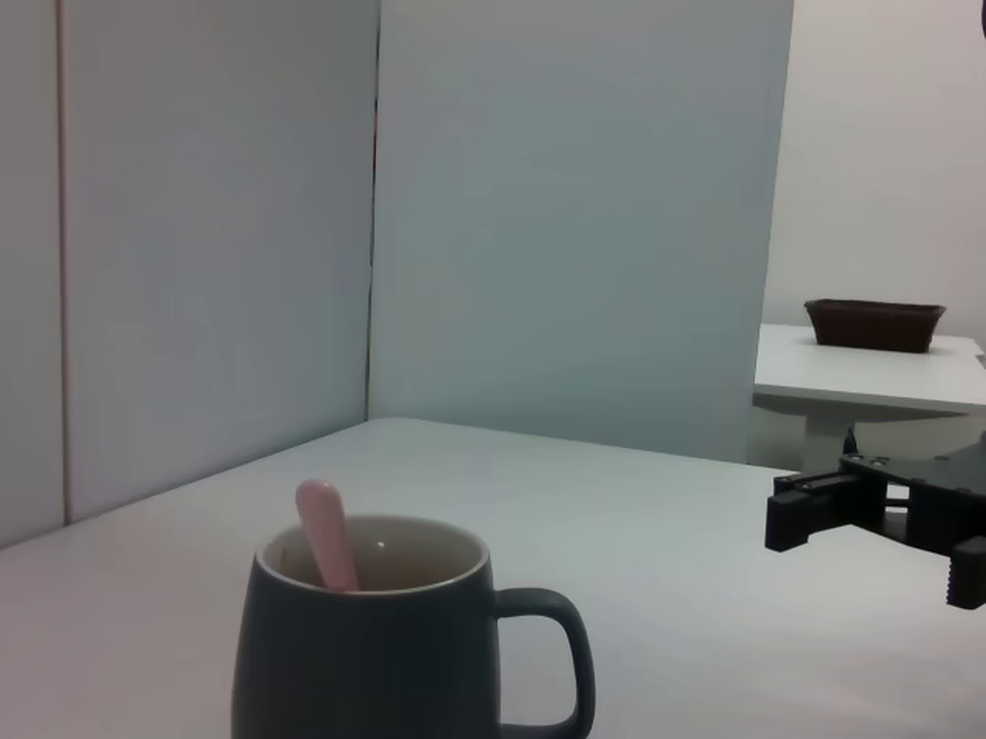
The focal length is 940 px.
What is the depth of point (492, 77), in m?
0.885
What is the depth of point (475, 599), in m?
0.302
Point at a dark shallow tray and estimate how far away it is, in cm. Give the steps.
Pixel: (875, 324)
Endpoints: (811, 321), (934, 329)
Apparent size = sqrt((934 - 811)^2 + (329 - 321)^2) = 123 px
Actual size: about 24.4 cm
Distance from the camera = focal length * actual size / apparent size = 940 * 24.4 / 123 = 186.5 cm
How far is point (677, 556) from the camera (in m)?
0.584
